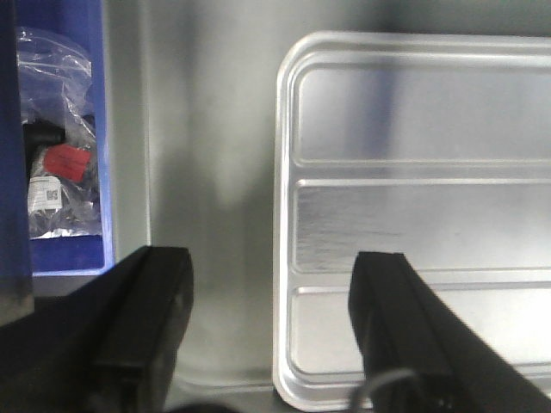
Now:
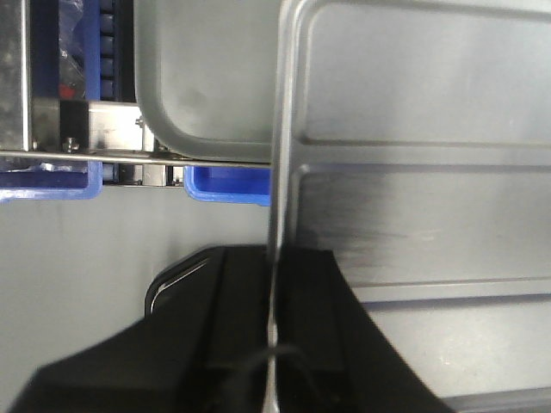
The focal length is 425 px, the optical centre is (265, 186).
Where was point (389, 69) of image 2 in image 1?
[342, 105]
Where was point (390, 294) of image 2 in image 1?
hidden
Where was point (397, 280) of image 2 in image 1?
hidden
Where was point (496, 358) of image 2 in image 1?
hidden
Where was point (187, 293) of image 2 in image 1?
on the gripper
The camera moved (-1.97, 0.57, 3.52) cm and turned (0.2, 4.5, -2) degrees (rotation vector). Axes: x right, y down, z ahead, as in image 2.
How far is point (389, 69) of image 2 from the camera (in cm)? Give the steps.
Same point in image 1: (342, 105)
Lens distortion: small
Corrected for the turn = (342, 105) rotated by (-0.2, -4.5, 2) degrees = (311, 110)
Shift in x = 311 - 389 = -78 px
Pixels from centre = 311 - 265 = 46 px
Depth = (focal length · move right - pixels from centre · move ahead) / shift = (425 · (-1.97) - 46 · 3.52) / (-78) = (-837.25 - 161.92) / (-78) = -999.17 / (-78) = 12.8 cm
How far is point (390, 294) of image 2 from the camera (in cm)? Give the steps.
Same point in image 1: hidden, so can't triangulate
Depth ≈ 14.5 cm
